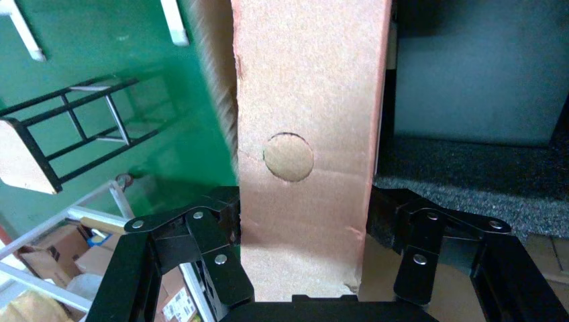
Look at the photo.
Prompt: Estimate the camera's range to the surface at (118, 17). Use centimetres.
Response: 119.4 cm

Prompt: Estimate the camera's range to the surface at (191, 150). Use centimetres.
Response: 145.7 cm

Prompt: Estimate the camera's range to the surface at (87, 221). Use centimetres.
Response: 137.0 cm

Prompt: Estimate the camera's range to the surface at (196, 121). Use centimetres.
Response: 133.8 cm

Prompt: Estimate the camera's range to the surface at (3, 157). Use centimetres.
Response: 107.1 cm

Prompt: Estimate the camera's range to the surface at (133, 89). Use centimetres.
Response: 137.5 cm

